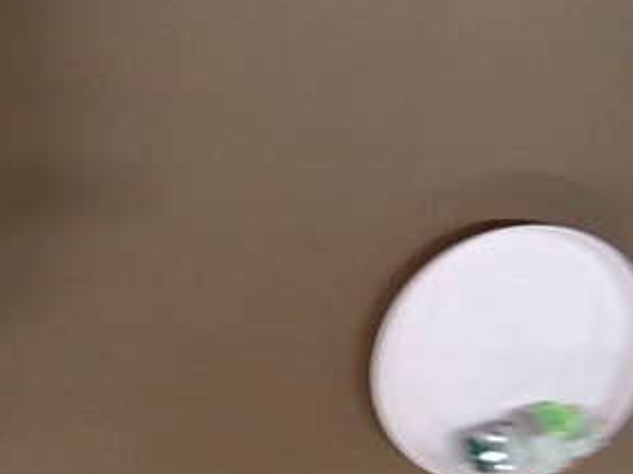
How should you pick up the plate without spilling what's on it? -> Grip the rim and keep it level.
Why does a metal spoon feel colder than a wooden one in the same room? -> Metal conducts heat away from your hand faster than wood does.
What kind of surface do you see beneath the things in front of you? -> They are on a plain, brownish surface.
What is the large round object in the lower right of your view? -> It looks like a pale, pinkish-white plate.
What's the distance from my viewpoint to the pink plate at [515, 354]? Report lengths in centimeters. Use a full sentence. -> The distance between the camera and the pink plate at [515, 354] comes out to 59.1 cm.
